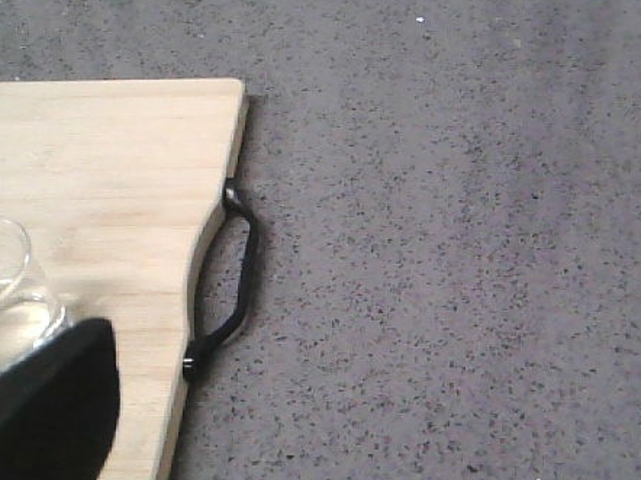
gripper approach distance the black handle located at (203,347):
16.4 centimetres.
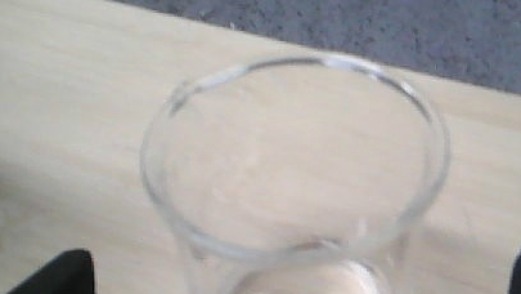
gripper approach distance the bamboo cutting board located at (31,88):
10.2 centimetres.
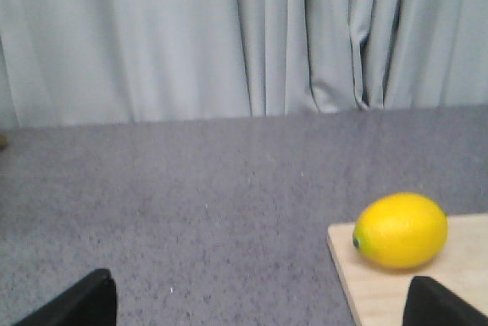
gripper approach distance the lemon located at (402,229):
21.5 centimetres.
